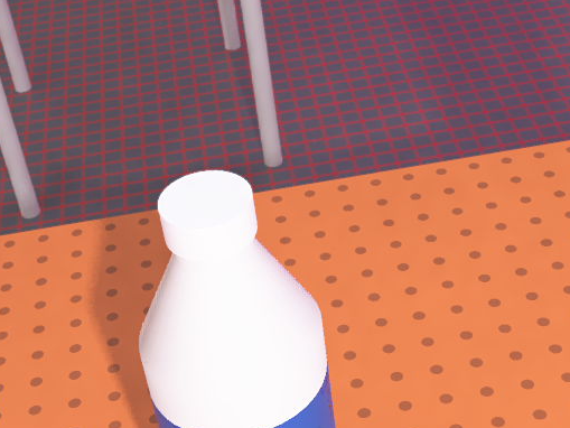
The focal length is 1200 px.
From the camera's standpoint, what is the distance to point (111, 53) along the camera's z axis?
86.31 inches

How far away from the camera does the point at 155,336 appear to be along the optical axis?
0.40 m

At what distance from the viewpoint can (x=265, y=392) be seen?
388 millimetres

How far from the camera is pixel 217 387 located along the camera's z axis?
1.263 ft

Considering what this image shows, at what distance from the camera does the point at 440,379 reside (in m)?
0.56

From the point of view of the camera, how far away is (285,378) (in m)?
0.39

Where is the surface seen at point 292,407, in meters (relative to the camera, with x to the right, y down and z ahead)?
(0.003, 0.064, 0.398)

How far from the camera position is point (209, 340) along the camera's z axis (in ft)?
1.25

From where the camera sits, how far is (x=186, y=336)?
385 millimetres

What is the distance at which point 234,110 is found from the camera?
1.99m
